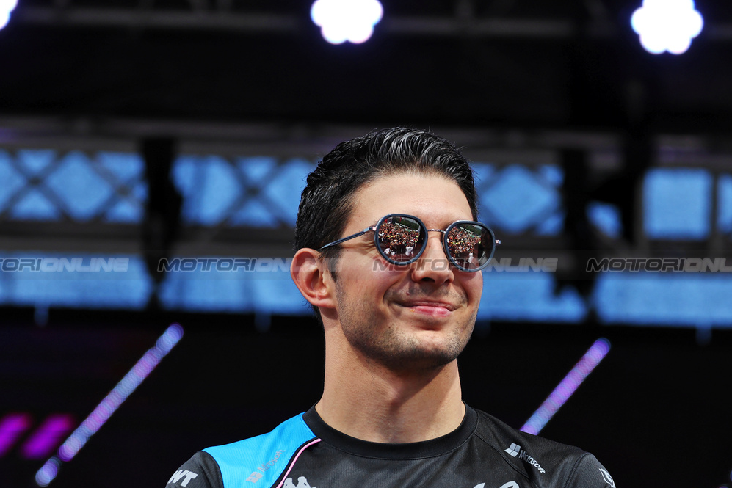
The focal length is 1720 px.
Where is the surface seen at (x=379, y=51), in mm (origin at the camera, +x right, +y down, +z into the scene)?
(73, -1007, 8990)

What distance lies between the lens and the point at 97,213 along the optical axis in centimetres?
996

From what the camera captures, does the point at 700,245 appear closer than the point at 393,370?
No

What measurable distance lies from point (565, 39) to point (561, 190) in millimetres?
1026

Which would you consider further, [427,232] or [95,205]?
[95,205]

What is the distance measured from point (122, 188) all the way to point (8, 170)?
711 millimetres

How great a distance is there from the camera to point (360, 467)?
10.2 feet

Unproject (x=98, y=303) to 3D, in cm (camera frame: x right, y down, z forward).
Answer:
(-163, 36, 1047)

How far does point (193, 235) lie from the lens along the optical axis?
32.5 feet

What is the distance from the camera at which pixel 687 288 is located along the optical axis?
34.3 ft

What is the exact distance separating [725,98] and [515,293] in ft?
6.26

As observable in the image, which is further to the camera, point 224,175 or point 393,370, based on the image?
point 224,175

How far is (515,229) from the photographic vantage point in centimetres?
1013

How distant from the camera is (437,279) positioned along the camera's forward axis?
298 centimetres

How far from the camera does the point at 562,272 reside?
1004 centimetres

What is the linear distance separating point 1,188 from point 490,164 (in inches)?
111

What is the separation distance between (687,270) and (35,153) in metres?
3.91

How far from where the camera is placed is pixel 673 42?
8.86 meters

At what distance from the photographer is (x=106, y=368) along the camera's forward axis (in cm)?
1075

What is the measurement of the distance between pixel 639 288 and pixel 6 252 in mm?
3754

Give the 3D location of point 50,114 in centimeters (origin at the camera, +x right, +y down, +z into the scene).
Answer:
(-168, -69, 915)
